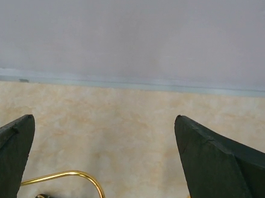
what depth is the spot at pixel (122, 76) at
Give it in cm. About 55.2 cm
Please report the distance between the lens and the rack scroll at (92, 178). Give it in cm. About 46.6 cm
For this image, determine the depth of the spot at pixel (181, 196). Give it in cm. About 44.1 cm
